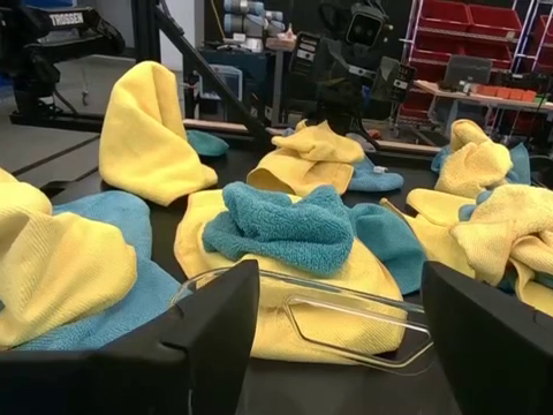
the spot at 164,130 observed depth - 52 cm
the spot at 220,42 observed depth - 290 cm
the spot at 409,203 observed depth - 54 cm
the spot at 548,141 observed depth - 337 cm
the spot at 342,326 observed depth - 28 cm
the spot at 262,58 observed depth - 262 cm
